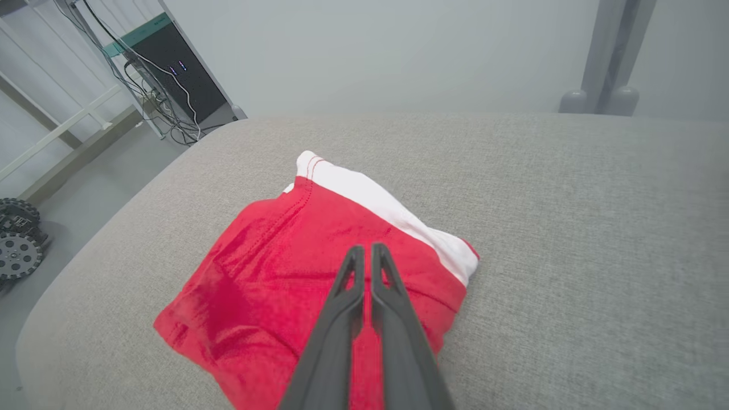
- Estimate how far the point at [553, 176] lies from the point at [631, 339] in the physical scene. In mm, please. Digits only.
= 126
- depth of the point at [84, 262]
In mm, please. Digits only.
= 357
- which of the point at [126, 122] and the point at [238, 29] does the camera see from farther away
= point at [126, 122]
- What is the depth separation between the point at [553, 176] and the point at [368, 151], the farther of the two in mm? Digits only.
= 94
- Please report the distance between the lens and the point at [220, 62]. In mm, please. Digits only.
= 840
